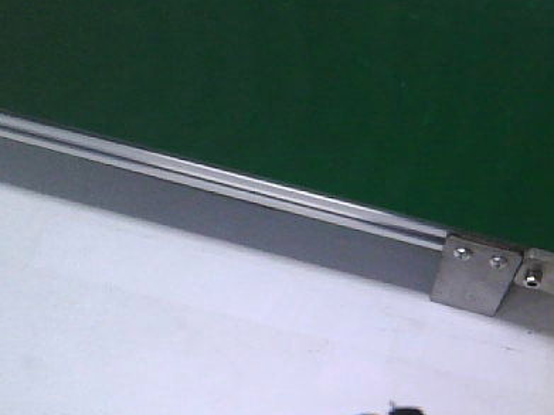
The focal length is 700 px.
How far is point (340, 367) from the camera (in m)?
0.340
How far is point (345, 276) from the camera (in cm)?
36.0
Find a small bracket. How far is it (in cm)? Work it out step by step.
Pixel: (475, 278)
Endpoints: (439, 266), (510, 285)
Size in the image = sqrt((510 - 439)**2 + (285 - 266)**2) = 73 px
Physical size ~ 3.3 cm
Distance from the camera = focal length * physical size / size in the image = 700 * 3.3 / 73 = 31.6 cm
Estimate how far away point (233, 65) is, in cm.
32.4
